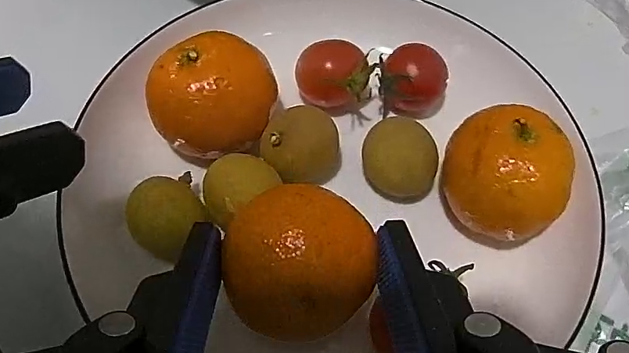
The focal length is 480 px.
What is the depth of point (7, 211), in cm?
9.7
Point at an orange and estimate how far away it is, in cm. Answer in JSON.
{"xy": [298, 250], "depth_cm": 10.4}
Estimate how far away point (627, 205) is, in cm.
14.5
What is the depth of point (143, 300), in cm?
8.5
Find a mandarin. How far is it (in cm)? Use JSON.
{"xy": [211, 91], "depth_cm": 14.7}
